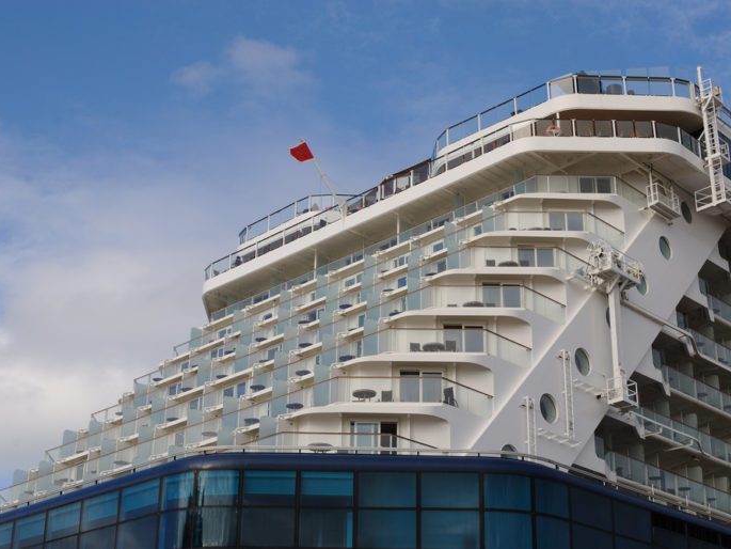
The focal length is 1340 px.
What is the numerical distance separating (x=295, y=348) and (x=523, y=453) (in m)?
11.3

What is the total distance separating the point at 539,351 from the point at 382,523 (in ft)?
27.4

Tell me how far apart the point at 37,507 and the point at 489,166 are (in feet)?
60.9

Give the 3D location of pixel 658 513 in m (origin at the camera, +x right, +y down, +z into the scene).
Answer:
(8.66, 7.04, 39.49)

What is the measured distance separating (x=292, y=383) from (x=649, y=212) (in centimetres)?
1344

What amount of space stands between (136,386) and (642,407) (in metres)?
20.3

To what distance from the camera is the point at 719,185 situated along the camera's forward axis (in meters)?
46.3

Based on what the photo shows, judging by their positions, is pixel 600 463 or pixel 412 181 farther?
pixel 412 181

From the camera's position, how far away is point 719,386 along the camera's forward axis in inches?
1952

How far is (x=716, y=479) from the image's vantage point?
47.8 metres

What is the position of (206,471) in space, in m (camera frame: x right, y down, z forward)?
(-4.21, 5.22, 35.52)

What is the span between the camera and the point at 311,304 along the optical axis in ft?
161

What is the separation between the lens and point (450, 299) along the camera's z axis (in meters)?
41.6

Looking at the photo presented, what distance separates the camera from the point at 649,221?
45.1 m

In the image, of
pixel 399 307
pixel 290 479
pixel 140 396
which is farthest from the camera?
pixel 140 396

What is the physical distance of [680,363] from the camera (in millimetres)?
47505

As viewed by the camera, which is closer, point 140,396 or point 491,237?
point 491,237

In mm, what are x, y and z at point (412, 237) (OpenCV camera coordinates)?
(1645, -1290, 46898)

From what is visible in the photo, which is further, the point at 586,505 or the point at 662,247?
the point at 662,247

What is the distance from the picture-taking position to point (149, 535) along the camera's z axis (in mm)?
35905

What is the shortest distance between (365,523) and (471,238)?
39.1 ft

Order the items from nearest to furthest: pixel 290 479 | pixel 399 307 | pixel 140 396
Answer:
pixel 290 479 → pixel 399 307 → pixel 140 396

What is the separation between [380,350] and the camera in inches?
1576
